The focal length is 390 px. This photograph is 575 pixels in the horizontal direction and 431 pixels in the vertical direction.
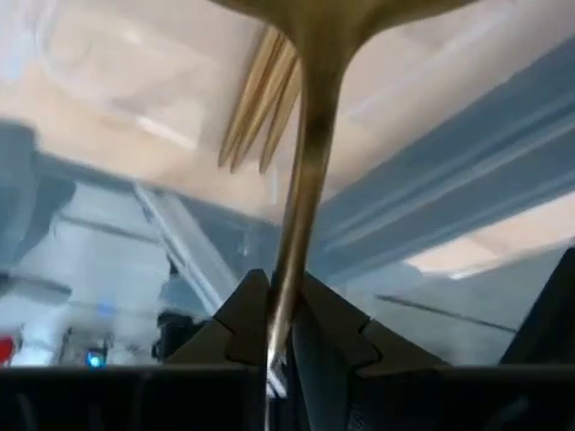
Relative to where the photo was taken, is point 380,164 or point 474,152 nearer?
point 474,152

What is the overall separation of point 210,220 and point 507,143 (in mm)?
156

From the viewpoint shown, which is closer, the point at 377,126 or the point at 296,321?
the point at 296,321

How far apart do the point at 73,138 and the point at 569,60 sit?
21.1 centimetres

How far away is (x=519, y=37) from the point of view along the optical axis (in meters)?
0.144

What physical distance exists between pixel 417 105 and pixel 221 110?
0.275ft

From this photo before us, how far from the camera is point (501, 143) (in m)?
0.169

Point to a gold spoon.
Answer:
[306, 156]

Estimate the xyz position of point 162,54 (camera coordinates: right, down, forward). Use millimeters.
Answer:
(-47, -60, 141)

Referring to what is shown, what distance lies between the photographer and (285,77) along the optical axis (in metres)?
0.149

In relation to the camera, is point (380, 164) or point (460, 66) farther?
point (380, 164)

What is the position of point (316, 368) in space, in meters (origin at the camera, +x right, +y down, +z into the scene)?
(0.006, 0.033, 0.083)

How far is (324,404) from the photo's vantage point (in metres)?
0.079

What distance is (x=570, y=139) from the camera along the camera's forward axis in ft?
0.527

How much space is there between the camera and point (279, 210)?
0.237 m

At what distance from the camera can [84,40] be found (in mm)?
134

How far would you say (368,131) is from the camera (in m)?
0.183

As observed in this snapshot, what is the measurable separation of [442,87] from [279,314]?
121 mm
